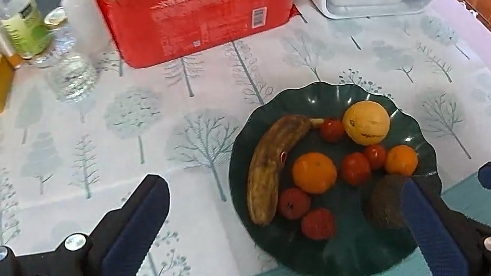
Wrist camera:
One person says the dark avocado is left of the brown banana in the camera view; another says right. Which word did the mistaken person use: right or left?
left
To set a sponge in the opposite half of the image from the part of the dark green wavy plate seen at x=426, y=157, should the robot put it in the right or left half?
left
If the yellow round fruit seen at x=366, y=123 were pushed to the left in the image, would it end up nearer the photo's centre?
yes
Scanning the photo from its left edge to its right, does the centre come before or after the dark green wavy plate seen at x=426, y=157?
before
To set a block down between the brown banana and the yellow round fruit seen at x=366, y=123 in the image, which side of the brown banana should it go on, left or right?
right
